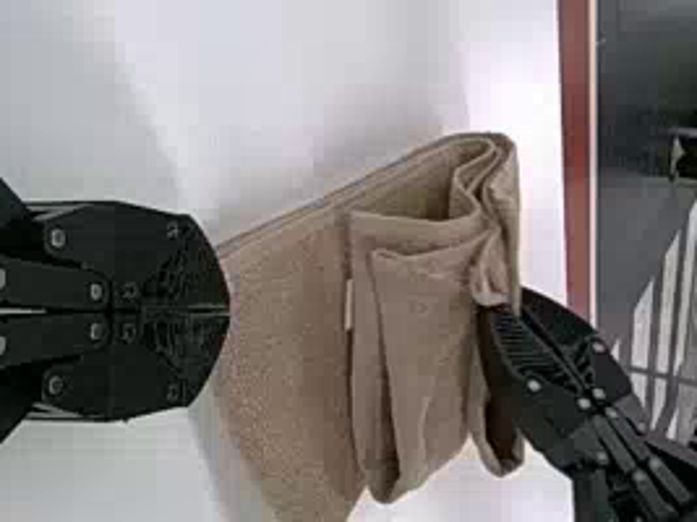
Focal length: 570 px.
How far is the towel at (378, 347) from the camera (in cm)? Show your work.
Real size ≈ 15.3 cm
Edges: (224, 414), (518, 287)
Apparent size = √((518 - 224)² + (414 - 287)²) = 320 px
Distance = focal length × real size / apparent size = 570 × 15.3 / 320 = 27.3 cm
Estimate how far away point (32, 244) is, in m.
0.130
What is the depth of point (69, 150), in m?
0.186
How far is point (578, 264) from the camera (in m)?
3.170
